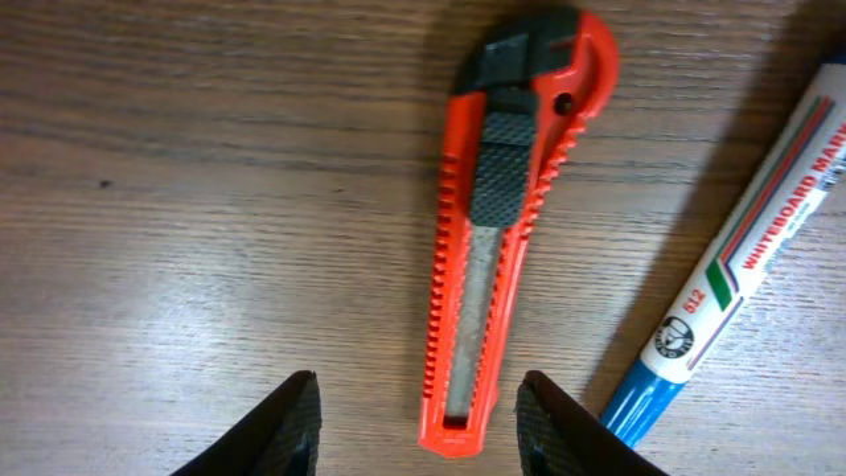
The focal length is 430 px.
### Is the blue cap at (x=644, y=394)'s pixel x-coordinate less than half the image width?
no

### Pulling the blue cap at (x=644, y=394) to centre it in the picture: is the leading edge its left or right side?
left

